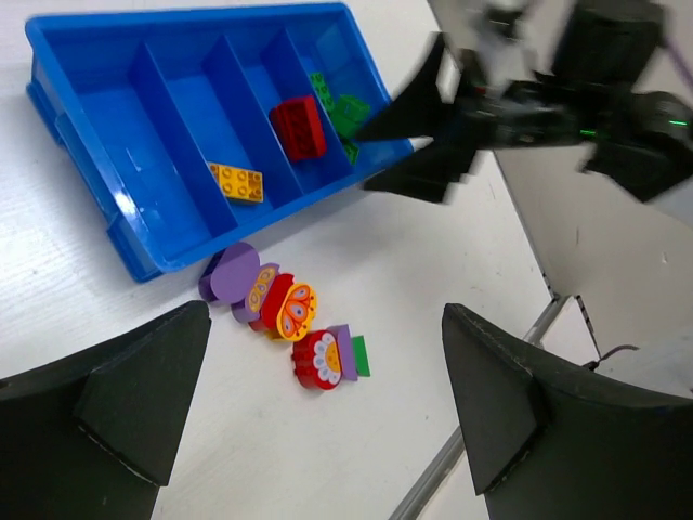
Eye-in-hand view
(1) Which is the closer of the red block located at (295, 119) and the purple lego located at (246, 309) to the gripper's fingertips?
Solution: the purple lego
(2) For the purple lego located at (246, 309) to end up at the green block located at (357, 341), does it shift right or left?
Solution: right
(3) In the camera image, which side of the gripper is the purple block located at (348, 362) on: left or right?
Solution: right
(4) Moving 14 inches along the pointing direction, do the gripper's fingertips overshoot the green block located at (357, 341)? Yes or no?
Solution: yes
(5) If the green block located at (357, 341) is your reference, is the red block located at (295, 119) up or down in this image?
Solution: up
